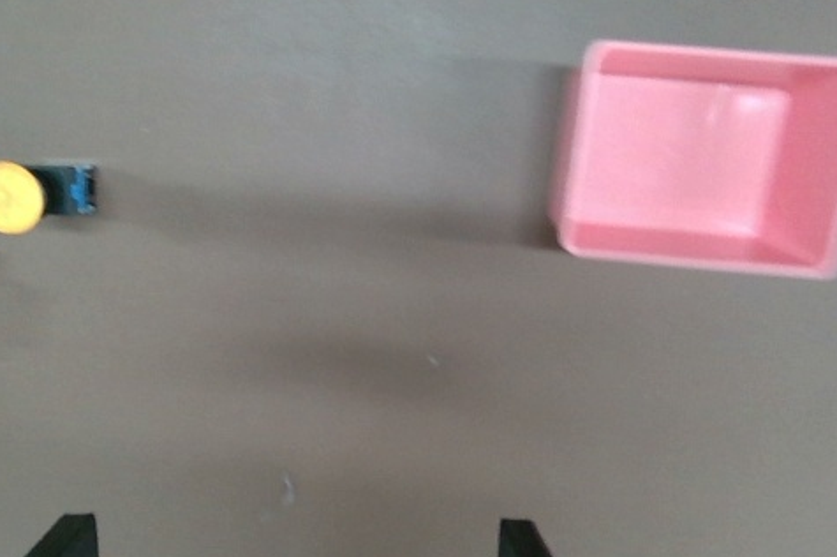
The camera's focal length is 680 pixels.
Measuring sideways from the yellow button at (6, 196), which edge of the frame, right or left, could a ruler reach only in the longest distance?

right

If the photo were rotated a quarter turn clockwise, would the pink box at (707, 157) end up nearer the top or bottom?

bottom

